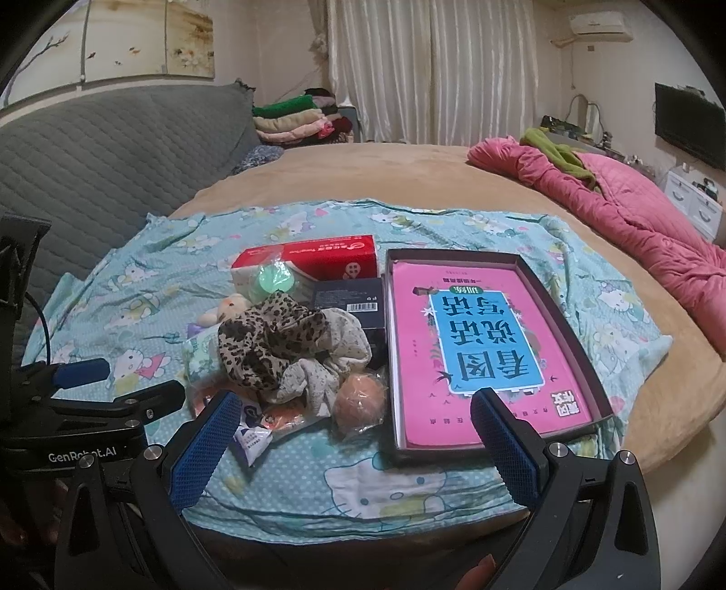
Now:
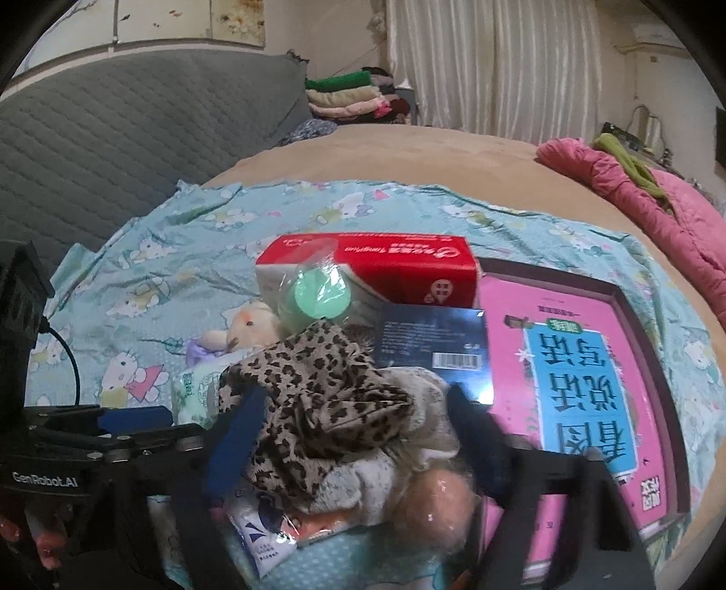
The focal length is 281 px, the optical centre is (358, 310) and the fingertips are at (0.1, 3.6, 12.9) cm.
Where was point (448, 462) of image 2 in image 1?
[363, 368]
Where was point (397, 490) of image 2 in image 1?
[333, 390]
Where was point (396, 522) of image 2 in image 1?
[334, 412]
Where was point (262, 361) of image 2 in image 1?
[243, 316]
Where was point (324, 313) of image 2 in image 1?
[278, 288]
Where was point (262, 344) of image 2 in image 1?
[242, 310]
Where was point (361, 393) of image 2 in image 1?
[297, 314]
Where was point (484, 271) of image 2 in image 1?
[394, 258]
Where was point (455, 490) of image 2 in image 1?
[367, 382]
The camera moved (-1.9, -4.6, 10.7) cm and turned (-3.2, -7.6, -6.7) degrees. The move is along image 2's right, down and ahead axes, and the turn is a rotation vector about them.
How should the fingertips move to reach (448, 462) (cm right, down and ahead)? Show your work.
Match in image 1: (363, 368)
Lens distortion: too large to triangulate
Depth ≈ 13.4 cm
Right of the camera ≈ 5.0 cm
Down from the camera ≈ 8.4 cm
Offset = (right, down, depth) - fingertips = (5.0, 8.4, 13.4) - (0.1, 3.6, 12.9) = (4.9, 4.8, 0.5) cm
Between the fingers? no
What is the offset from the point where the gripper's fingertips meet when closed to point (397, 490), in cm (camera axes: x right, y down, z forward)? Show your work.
Match in image 1: (333, 390)
Lens distortion: too large to triangulate
Depth ≈ 12.6 cm
Right of the camera ≈ 2.1 cm
Down from the camera ≈ 9.5 cm
Offset = (right, down, depth) - fingertips = (2.1, 9.5, 12.6) - (0.1, 3.6, 12.9) = (2.0, 5.9, -0.3) cm
Between the fingers? no
